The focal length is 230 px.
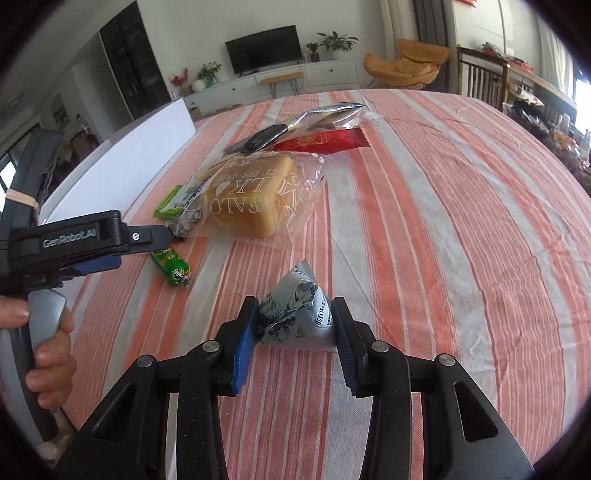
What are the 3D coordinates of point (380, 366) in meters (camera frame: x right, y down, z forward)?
(0.031, 0.042, 0.067)

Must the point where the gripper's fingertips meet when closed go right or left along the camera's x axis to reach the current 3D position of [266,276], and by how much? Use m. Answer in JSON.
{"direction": "left", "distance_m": 0.021}

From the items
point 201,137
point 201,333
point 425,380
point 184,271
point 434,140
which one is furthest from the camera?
point 201,137

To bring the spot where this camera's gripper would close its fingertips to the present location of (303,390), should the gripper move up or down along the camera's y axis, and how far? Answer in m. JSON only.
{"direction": "down", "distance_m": 0.047}

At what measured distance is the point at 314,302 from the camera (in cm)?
10.1

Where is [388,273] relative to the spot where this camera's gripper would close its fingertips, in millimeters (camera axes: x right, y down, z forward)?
(66, -16, 21)

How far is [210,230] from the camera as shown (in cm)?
19.7

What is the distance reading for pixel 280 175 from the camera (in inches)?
6.92

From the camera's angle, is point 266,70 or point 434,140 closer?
point 434,140

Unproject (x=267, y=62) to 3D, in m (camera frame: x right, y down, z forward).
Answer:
(-0.306, -2.211, 2.123)

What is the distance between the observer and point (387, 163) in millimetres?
234

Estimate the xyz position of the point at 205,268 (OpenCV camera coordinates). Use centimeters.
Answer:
(-7.4, 2.1, 18.6)

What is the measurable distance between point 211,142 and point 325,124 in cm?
23.3

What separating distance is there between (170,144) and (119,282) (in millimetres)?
304

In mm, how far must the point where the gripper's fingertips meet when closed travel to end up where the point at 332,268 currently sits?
47

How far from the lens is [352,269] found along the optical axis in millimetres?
158

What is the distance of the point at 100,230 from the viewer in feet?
0.311

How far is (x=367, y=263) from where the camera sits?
0.159m

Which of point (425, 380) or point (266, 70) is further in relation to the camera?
point (266, 70)

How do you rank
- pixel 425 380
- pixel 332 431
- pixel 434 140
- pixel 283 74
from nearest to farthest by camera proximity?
pixel 425 380 < pixel 332 431 < pixel 434 140 < pixel 283 74

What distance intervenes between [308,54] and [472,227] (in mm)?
2930

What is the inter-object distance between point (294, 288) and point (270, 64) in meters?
3.019

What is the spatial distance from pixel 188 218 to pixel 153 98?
3.479 metres

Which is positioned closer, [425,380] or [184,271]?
[425,380]

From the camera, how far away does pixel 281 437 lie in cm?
9.3

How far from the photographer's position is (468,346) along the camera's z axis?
0.100 metres
